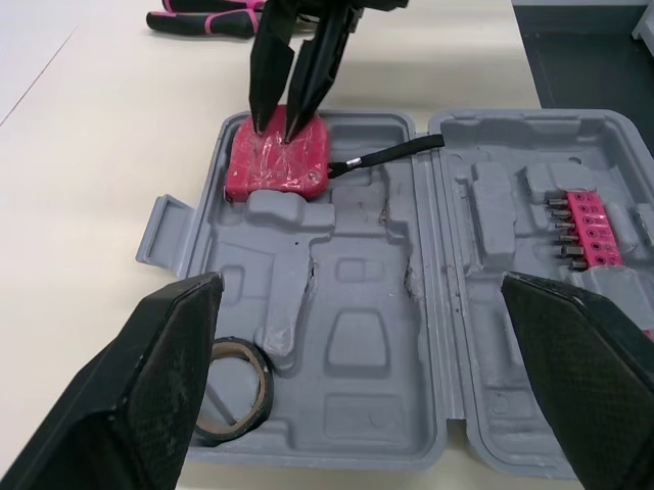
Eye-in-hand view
Depth estimate for the black tape roll, please. Answer in centimetres. Answer in JSON. Answer: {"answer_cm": 16.8}
